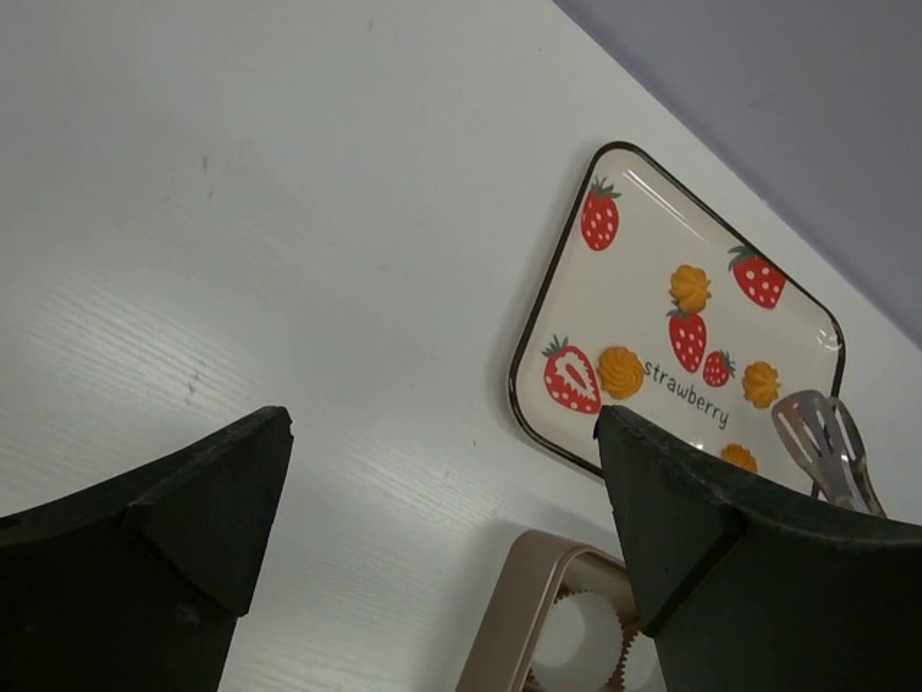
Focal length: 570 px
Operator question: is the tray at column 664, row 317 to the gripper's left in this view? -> No.
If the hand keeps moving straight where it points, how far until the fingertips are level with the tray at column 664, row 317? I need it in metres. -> 0.245
